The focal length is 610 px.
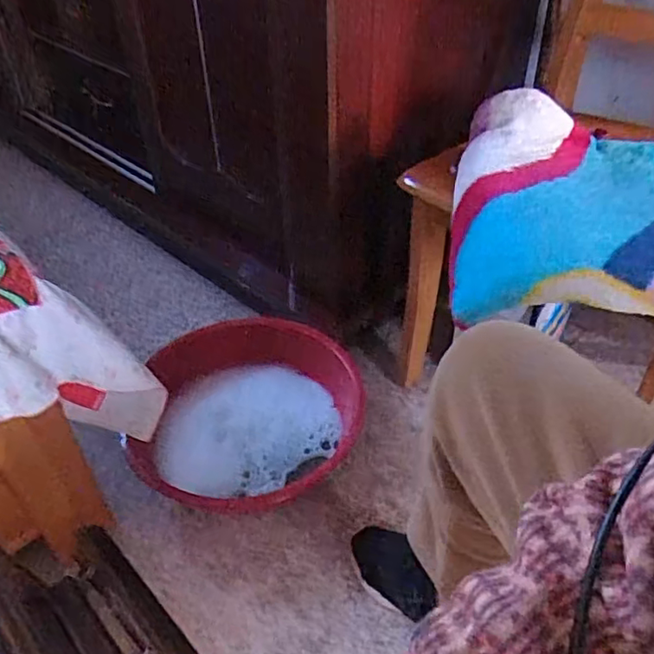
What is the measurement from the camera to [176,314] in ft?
4.664

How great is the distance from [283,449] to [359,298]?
0.364 metres

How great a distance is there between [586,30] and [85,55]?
129.4 centimetres

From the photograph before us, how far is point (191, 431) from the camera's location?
107.4 cm

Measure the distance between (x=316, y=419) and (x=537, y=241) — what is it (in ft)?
1.841

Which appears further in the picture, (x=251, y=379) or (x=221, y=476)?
(x=251, y=379)

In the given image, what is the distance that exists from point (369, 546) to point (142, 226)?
3.713ft

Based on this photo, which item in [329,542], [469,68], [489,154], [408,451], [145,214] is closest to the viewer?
[489,154]

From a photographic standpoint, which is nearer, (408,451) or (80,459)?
(80,459)

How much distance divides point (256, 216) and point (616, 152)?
2.092 ft

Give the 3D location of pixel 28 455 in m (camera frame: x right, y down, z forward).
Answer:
(-0.392, 0.169, 0.807)

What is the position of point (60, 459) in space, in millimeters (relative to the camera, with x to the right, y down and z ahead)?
(-361, 180, 831)

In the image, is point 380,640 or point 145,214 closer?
point 380,640

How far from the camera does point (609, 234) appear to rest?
0.671 metres

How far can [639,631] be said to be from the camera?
28.0 cm

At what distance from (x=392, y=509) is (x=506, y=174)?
55.8 cm

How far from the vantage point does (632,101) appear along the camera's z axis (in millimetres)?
1142

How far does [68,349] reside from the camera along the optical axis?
0.627 meters

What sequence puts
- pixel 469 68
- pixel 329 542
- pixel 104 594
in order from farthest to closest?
pixel 469 68
pixel 329 542
pixel 104 594

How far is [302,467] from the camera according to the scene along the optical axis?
1.038 metres

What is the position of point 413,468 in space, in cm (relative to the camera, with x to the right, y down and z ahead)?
(15.2, 24.8, 107.5)

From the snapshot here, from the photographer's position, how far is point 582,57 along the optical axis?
104.0 centimetres

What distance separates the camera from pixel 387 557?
862mm
